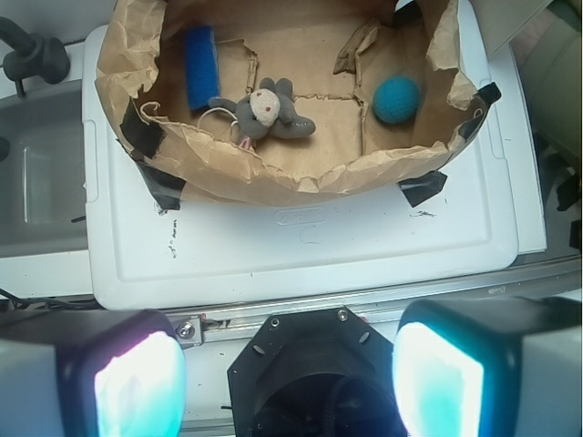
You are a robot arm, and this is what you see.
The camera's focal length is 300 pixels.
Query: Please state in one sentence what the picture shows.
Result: The picture shows a robotic gripper positioned before an open brown paper container holding a few small items on a white plastic surface.
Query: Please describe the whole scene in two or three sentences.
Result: A cut-down brown paper container, fixed with black tape, rests on a white plastic surface and holds a gray plush animal, a blue textured ball and a blue rectangular object. To the left there is a gray basin with a dark fixture above it. Two gripper fingers with brightly glowing surfaces and a black mount are visible along the bottom edge.
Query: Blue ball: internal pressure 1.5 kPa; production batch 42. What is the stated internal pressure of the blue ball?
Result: The stated internal pressure of the blue ball is 1.5 kPa.
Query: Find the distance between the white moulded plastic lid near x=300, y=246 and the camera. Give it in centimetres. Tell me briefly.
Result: Measured from the camera, the white moulded plastic lid near x=300, y=246 is 28.0 centimeters away.
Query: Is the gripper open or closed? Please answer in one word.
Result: Open
